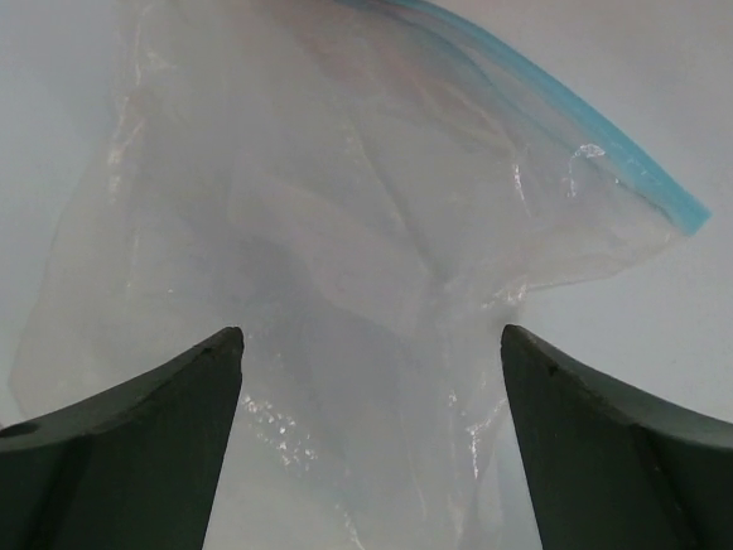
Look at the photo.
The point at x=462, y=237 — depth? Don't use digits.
twenty-one centimetres
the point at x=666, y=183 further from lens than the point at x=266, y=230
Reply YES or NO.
NO
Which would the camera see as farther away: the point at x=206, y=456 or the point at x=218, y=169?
the point at x=218, y=169
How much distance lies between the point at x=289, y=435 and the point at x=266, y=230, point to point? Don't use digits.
eleven centimetres
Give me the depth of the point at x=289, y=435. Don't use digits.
twenty-six centimetres
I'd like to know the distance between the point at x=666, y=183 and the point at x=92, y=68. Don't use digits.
twenty-seven centimetres
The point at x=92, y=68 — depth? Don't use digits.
twenty-four centimetres
